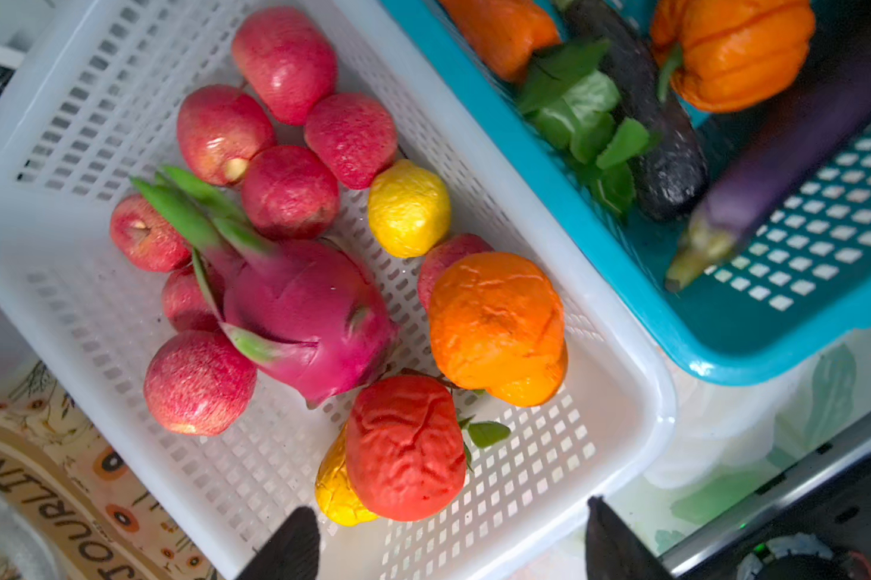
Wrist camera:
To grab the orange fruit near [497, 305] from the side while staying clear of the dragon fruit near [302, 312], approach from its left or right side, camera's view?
right
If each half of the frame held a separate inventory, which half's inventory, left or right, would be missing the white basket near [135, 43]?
right
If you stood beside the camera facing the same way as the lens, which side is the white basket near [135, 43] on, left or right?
left
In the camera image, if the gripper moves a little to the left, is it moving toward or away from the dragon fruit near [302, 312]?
toward
